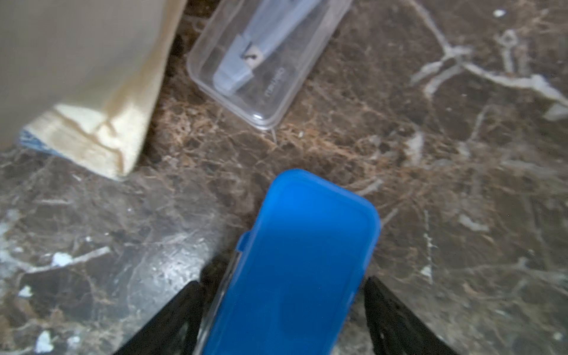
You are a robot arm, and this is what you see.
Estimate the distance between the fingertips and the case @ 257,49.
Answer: ~0.104 m.
